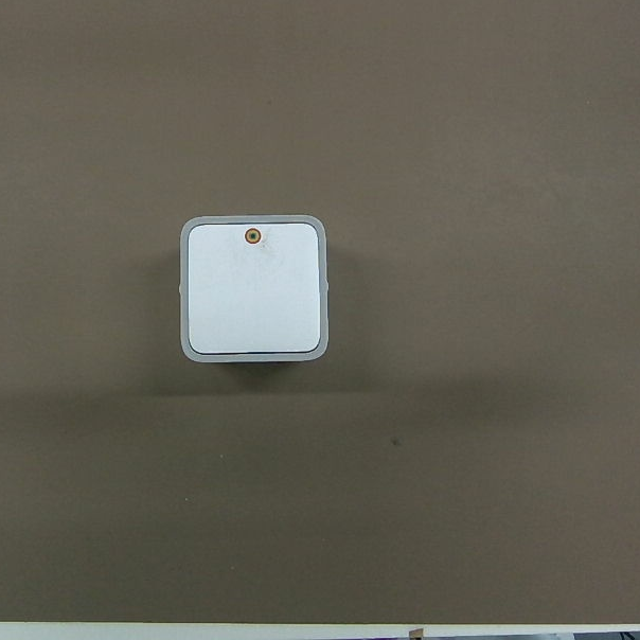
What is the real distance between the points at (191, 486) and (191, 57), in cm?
51.0
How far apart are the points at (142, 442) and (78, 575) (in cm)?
16.1
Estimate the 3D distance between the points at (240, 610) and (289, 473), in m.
0.16
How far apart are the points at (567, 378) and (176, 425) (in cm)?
45.7
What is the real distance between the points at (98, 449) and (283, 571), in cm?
25.2
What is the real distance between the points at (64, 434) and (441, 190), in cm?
52.9
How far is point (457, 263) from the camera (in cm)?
85.3
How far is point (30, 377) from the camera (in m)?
0.84
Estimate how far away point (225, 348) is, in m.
0.73
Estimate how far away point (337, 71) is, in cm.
88.4
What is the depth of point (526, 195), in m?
0.87
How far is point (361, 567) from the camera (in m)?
0.82
